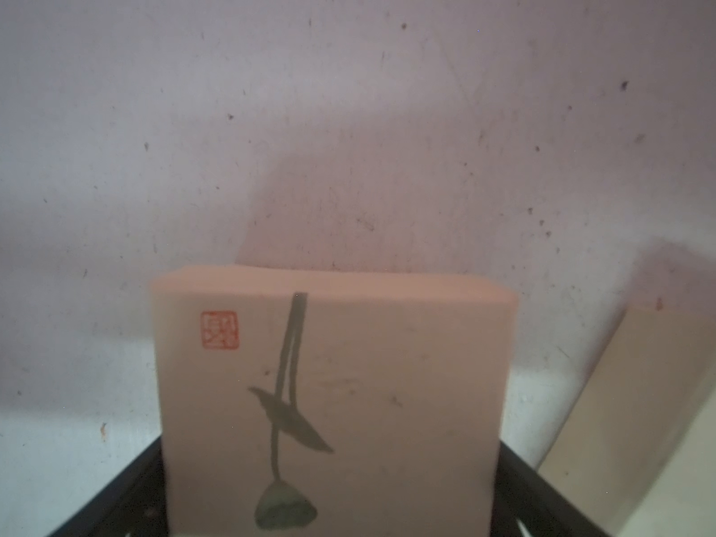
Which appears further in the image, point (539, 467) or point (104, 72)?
point (539, 467)

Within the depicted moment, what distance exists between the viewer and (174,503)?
75 mm

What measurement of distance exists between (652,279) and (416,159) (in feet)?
0.339

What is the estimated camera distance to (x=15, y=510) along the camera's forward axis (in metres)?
0.136

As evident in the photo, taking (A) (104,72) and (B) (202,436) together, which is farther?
(A) (104,72)

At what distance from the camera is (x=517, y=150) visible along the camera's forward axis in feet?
0.398

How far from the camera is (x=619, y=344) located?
123 millimetres

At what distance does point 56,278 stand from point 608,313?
0.232 meters

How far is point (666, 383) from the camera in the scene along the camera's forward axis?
105 mm

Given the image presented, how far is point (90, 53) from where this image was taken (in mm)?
105

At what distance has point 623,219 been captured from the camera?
5.02 inches

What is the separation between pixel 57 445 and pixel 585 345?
0.803 feet

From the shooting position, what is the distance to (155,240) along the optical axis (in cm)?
11.8

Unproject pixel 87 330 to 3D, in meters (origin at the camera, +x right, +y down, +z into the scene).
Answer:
(-0.122, 0.026, 0.123)

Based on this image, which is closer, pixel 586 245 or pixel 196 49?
pixel 196 49

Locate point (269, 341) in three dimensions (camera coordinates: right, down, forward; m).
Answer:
(-0.022, 0.017, 0.072)

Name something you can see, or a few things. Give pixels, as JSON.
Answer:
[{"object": "box", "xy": [333, 444]}]

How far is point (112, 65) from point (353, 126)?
0.313 feet
